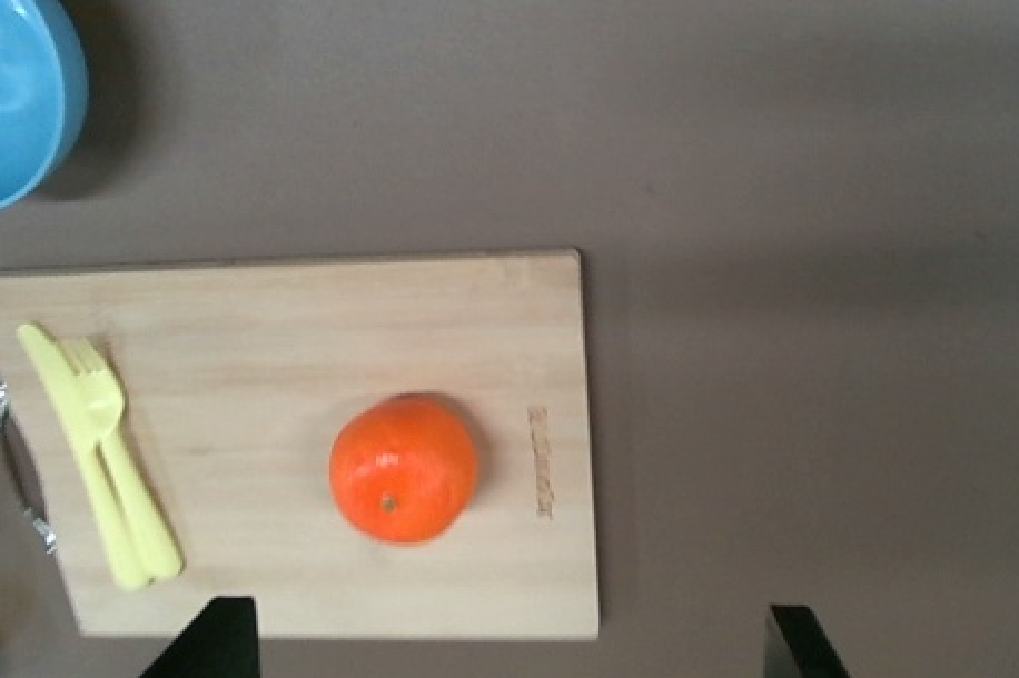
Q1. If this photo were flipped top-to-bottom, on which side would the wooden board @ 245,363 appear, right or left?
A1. Left.

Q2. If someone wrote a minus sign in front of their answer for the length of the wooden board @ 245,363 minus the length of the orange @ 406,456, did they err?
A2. Yes.

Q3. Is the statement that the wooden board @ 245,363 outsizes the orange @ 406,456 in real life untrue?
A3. No.

